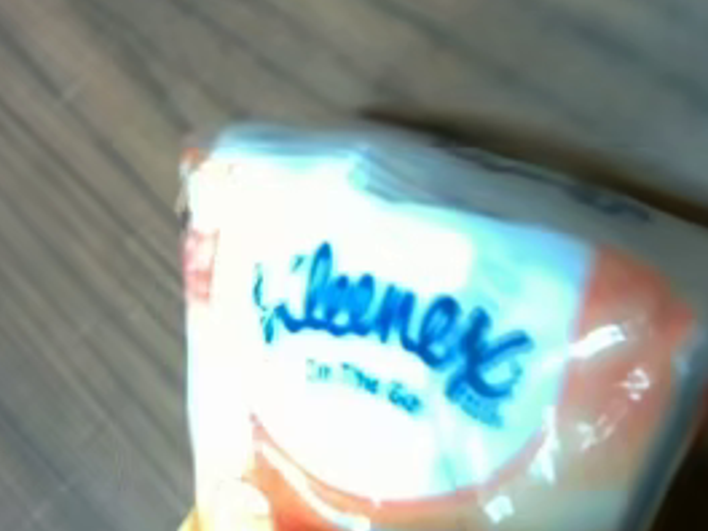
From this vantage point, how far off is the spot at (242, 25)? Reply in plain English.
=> It's about 111 mm away.
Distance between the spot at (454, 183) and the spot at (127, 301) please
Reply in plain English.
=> That's roughly 70 mm.
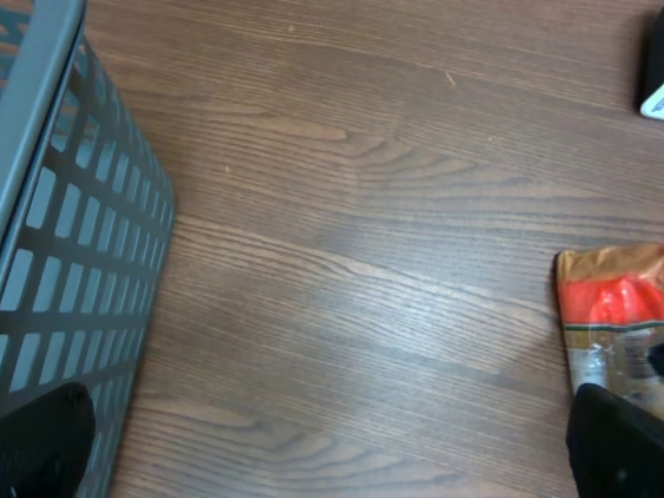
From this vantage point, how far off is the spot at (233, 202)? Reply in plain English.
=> It's about 432 mm away.
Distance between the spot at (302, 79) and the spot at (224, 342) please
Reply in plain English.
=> That's roughly 271 mm.
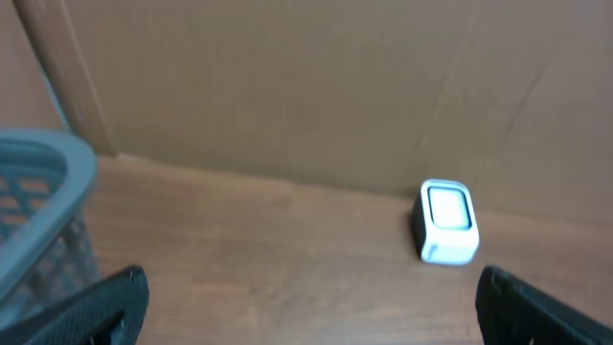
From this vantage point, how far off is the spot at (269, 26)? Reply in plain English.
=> It's about 485 mm away.
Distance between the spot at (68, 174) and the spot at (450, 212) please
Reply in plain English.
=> That's roughly 524 mm.
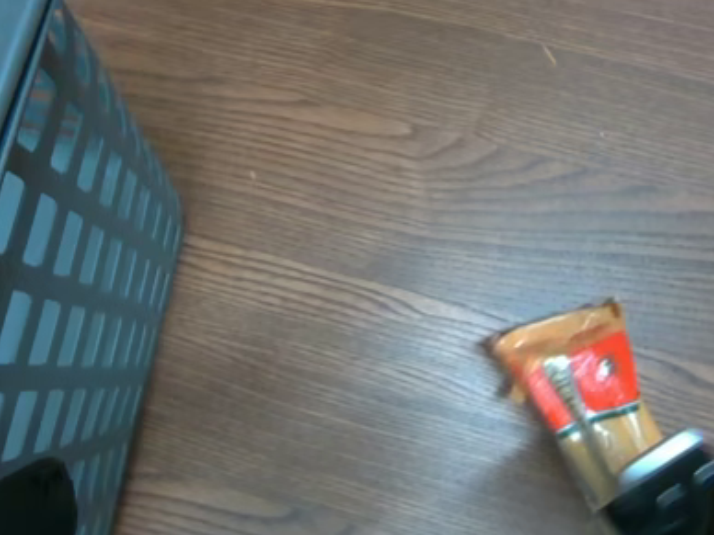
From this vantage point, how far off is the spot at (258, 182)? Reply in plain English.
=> It's about 444 mm away.
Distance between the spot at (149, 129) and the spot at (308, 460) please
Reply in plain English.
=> That's roughly 269 mm.
